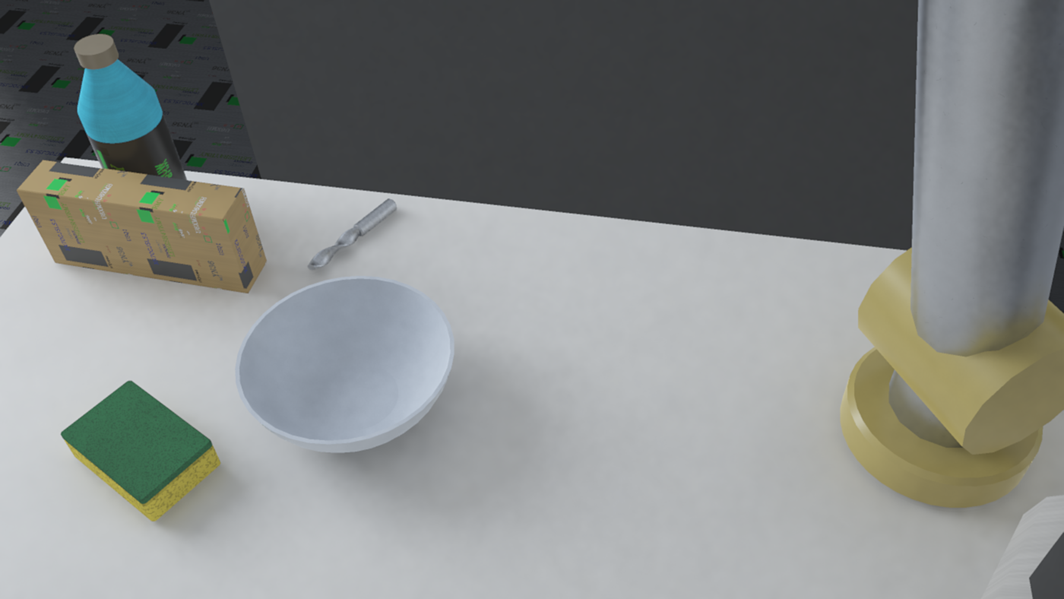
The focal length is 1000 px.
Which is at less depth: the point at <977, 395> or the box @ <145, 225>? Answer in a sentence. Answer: Looking at the point at <977, 395> and the box @ <145, 225>, the camera sits closer to the point at <977, 395>.
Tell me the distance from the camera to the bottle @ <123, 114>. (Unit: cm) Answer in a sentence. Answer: The depth of the bottle @ <123, 114> is 80.8 centimeters.
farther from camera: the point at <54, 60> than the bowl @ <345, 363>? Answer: yes
